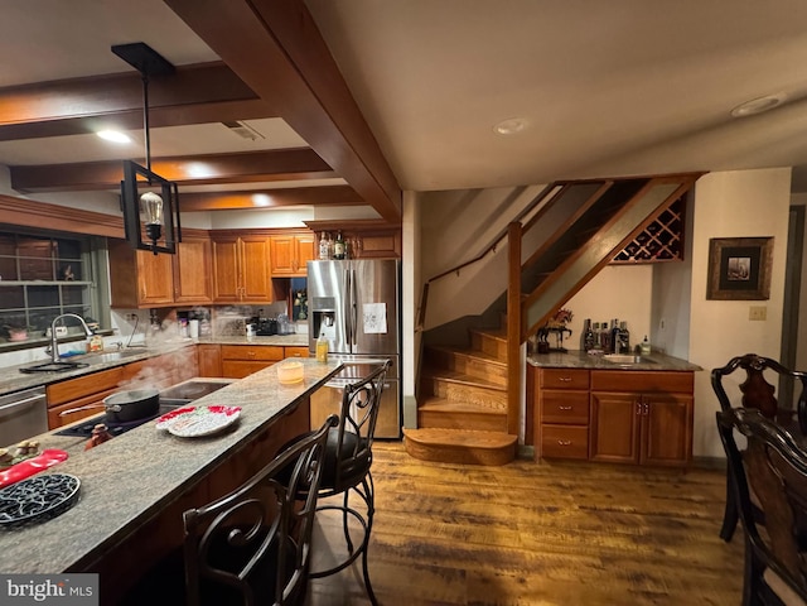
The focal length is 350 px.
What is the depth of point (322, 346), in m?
2.27
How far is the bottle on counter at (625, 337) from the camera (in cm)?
336.1
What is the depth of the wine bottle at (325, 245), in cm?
360.9
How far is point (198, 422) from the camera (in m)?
1.29
